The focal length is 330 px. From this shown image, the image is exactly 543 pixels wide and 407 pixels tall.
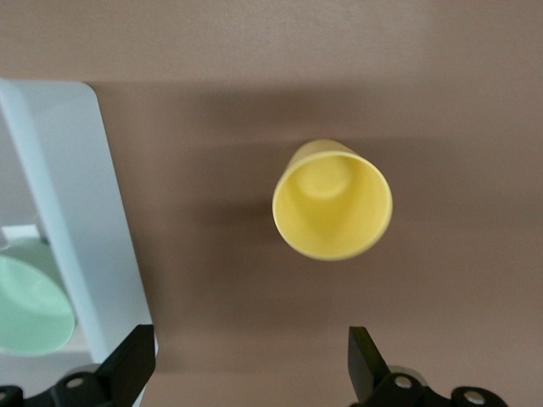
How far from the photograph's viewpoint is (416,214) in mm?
300

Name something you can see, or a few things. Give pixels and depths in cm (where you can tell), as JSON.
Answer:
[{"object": "bowl", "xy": [30, 307], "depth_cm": 35.8}, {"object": "cup", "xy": [333, 200], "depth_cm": 29.0}, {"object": "clear tray", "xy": [64, 212]}]

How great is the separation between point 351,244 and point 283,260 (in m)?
0.107

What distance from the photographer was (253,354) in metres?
0.384

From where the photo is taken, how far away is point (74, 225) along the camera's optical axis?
0.752 ft

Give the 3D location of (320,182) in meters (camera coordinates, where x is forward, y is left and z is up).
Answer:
(0.288, -0.040, 0.021)

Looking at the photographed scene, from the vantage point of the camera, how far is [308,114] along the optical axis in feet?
0.878

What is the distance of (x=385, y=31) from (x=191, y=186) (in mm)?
201

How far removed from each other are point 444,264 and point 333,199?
0.133 meters

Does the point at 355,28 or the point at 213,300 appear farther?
the point at 213,300

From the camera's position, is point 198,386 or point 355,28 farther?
point 198,386

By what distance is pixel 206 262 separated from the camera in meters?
0.333

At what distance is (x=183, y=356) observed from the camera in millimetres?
391

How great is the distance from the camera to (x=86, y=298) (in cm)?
24.0

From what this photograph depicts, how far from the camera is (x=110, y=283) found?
279 mm

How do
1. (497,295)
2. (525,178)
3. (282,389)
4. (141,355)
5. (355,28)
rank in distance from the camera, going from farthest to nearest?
1. (282,389)
2. (497,295)
3. (525,178)
4. (355,28)
5. (141,355)

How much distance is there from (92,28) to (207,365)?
364 millimetres

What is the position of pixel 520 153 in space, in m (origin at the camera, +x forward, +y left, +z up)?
(0.272, -0.206, 0.045)
